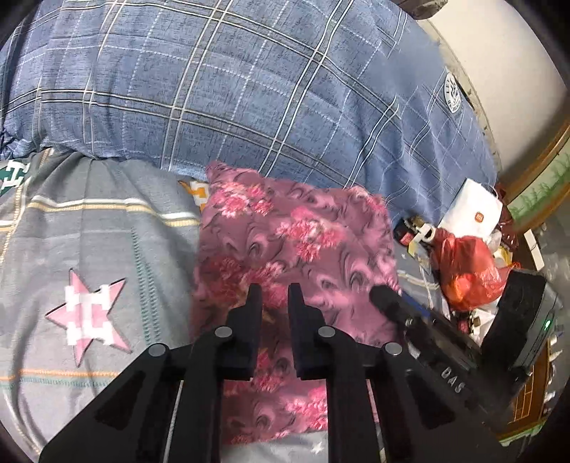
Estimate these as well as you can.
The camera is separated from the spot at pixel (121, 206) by 21.1 cm.
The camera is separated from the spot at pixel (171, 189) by 25.6 cm.
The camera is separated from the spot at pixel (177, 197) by 25.4 cm.
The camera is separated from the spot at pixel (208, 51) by 19.8 cm.
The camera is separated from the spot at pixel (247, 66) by 22.6 cm.
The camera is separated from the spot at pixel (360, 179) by 38.2 cm.
